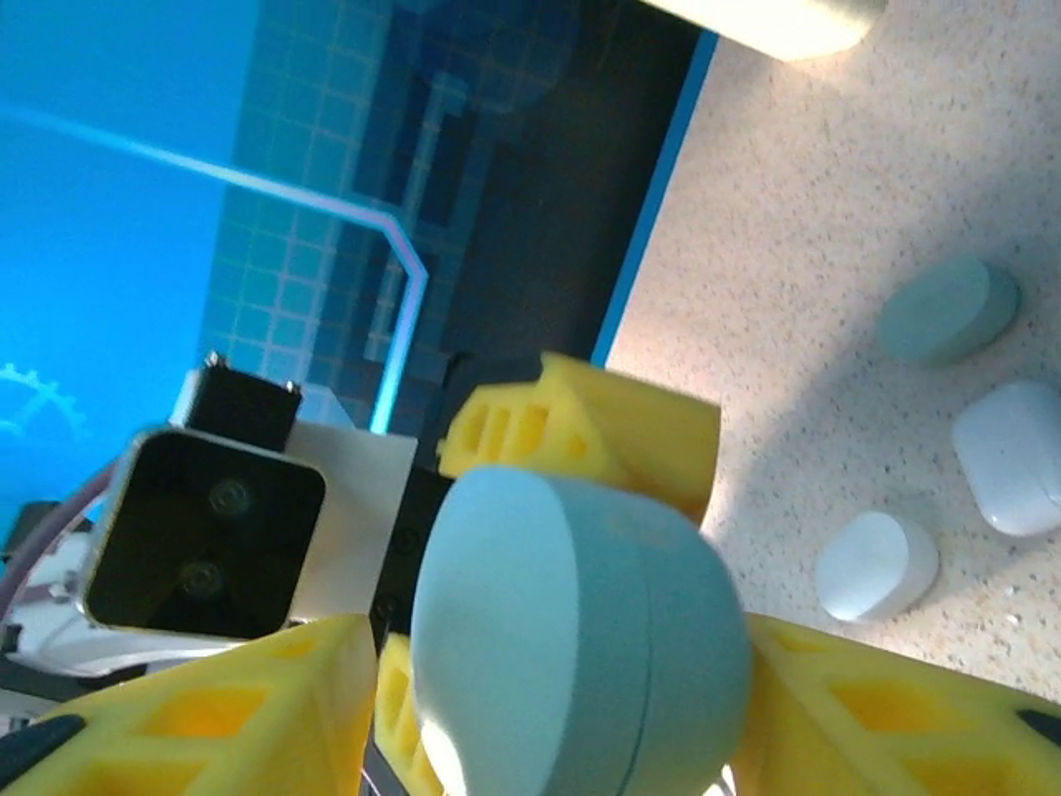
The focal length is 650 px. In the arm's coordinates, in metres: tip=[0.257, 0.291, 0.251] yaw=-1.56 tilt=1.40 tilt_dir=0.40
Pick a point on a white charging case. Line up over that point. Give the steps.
White charging case: pixel (1007, 435)
Where the gripper would land: (542, 645)
Offset right in the image: about -0.029 m, ignoring height (the point only appears right of the landing spot because of the viewpoint)
Offset up in the image: about 0.121 m
Image right, in the arm's axes = (cos(yaw), sin(yaw)) = (cos(-1.56), sin(-1.56)) = (0.011, -1.000)
Image up, in the arm's axes = (-sin(yaw), cos(yaw)) = (1.000, 0.011)
Move = offset right * image right + offset up * image up = -0.029 * (0.011, -1.000) + 0.121 * (1.000, 0.011) = (0.121, 0.030) m
Target = tip + move = (0.257, 0.291) + (0.121, 0.030) = (0.378, 0.321) m
Length of the move = sqrt(0.121^2 + 0.030^2) = 0.125 m
Lined up before the move (within 0.02 m)? 0.125 >= 0.02, so no
